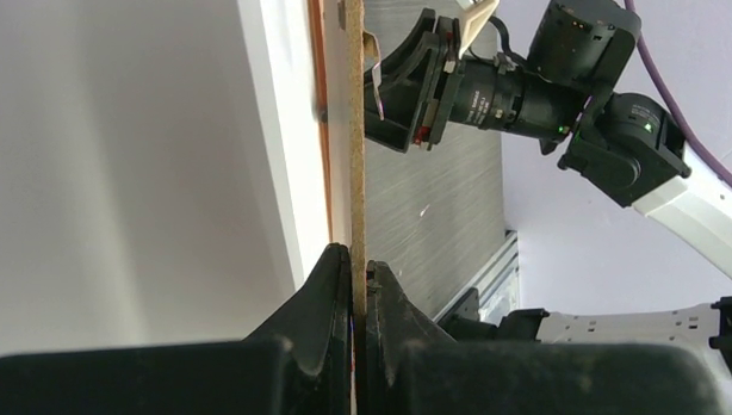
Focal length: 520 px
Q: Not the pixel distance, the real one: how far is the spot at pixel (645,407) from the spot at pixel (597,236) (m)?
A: ~0.938 m.
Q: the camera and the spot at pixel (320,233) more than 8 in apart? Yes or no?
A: Yes.
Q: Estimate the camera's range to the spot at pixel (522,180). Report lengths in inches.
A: ~36.1 in.
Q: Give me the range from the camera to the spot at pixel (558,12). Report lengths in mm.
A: ~371 mm.
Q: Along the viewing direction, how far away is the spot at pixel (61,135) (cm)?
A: ~28.9 cm.
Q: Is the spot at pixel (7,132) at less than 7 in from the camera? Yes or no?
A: No.
